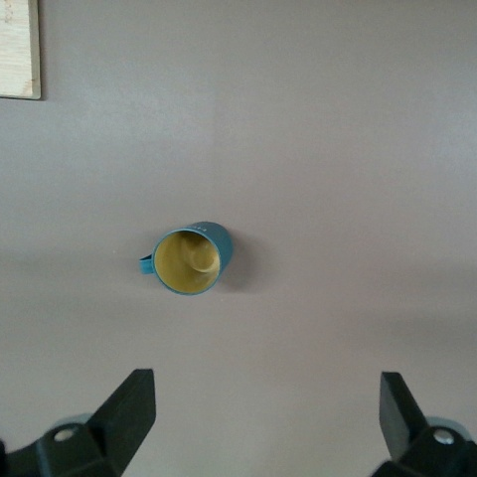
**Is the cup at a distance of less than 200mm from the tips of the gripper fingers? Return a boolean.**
false

